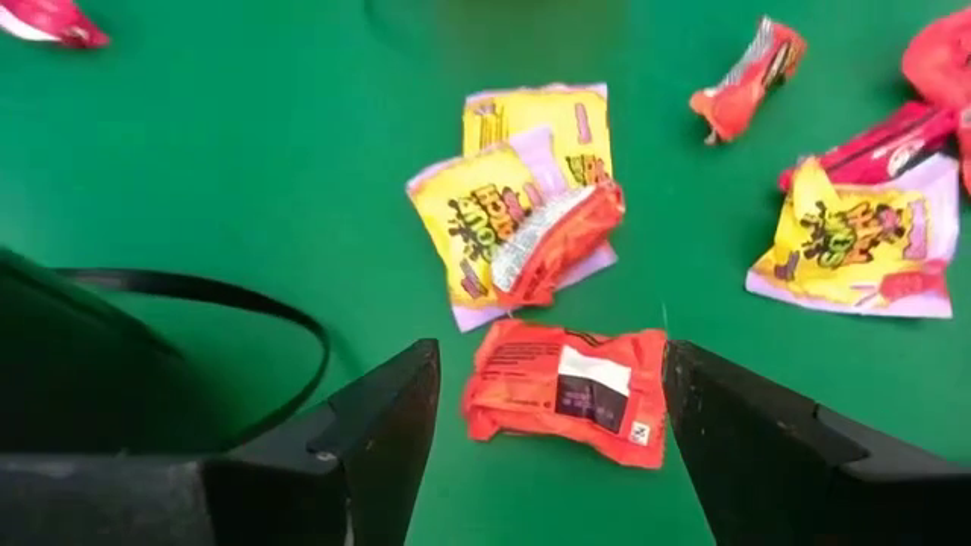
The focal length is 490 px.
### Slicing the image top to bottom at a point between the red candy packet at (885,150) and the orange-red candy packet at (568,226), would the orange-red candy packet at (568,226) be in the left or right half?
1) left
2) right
1)

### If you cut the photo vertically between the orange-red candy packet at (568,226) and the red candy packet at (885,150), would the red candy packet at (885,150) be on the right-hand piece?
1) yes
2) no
1)

